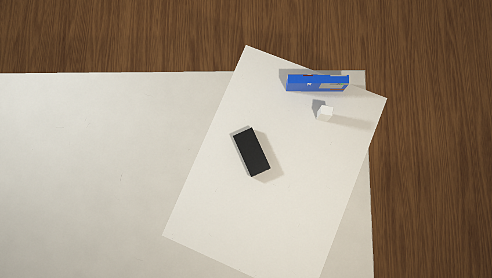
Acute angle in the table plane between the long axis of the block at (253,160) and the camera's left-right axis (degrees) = 66
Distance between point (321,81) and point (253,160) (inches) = 7.4
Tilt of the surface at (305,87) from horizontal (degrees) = 90
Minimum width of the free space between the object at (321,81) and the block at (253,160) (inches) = 3.9
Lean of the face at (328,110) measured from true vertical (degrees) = 90
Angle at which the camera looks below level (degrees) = 81
